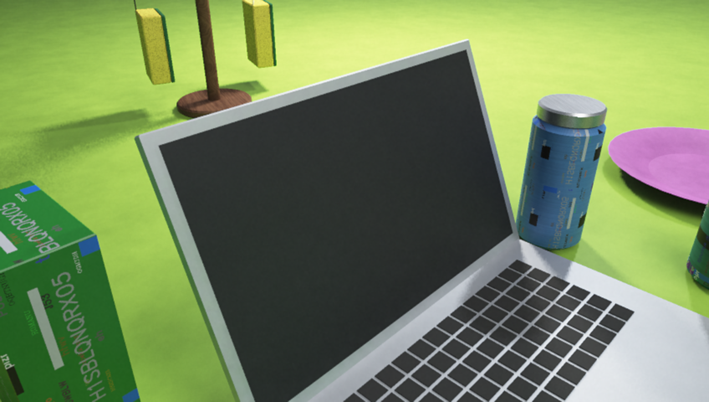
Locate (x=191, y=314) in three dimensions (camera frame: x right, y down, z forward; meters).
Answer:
(-0.144, 0.099, 0.488)

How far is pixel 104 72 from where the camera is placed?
3.785ft

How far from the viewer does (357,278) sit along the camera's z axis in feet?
1.391

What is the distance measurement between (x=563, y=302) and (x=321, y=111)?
0.873 feet

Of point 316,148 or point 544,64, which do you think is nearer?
point 316,148

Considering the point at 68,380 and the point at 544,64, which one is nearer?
the point at 68,380

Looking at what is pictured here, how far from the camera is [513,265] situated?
1.735ft

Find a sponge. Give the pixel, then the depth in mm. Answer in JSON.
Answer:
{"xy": [259, 33], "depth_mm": 998}

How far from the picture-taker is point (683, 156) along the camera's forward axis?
772 millimetres

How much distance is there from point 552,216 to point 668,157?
0.332 meters

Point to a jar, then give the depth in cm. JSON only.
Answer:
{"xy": [560, 170], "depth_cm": 52.7}

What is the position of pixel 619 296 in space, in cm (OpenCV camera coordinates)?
(23.4, 8.4, 49.1)

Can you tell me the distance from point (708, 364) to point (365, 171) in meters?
0.297

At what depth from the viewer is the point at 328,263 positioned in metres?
0.407

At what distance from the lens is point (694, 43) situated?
1376mm

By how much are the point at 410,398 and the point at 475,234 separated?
0.614ft

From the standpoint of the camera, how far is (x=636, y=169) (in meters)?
0.719

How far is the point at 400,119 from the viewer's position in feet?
1.524

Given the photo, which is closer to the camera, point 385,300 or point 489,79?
point 385,300
